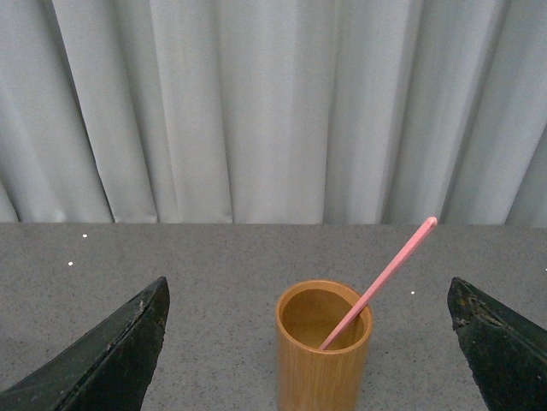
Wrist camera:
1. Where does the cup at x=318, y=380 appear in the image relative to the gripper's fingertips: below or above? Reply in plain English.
The cup at x=318, y=380 appears below the gripper's fingertips in the image.
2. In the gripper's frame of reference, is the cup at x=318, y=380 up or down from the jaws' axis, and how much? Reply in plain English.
The up/down offset of the cup at x=318, y=380 from the tool axis, in the gripper frame, is 17.9 centimeters down.
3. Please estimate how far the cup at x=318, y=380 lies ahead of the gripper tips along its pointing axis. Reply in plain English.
The approach depth from the fingertips to the cup at x=318, y=380 is about 8.7 centimeters.
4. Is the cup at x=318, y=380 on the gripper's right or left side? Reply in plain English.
In this image, the cup at x=318, y=380 sits on the gripper's right.
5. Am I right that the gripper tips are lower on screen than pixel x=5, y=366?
No.
